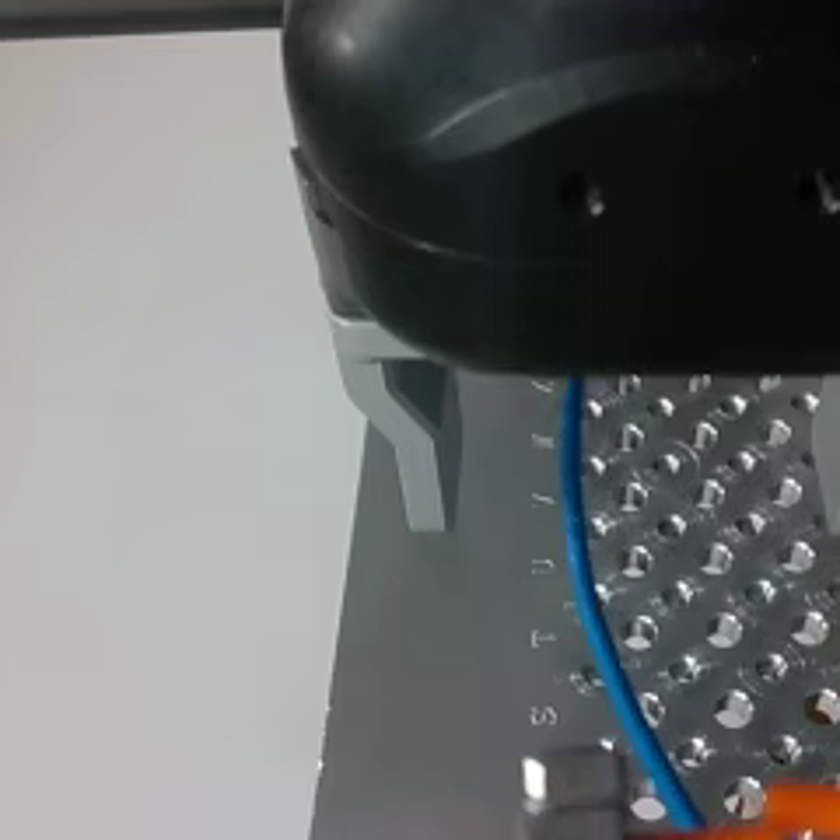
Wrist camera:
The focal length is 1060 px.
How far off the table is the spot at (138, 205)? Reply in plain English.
It's 0.000 metres up.

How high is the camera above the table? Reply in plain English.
The camera is at 0.238 metres.

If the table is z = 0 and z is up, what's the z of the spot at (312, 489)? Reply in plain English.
Its height is 0.000 metres.

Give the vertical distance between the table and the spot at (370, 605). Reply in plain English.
It's 0.017 metres up.

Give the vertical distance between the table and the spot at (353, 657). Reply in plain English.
It's 0.018 metres up.

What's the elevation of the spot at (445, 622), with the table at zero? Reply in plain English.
It's 0.016 metres up.

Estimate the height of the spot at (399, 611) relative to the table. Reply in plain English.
It's 0.017 metres up.

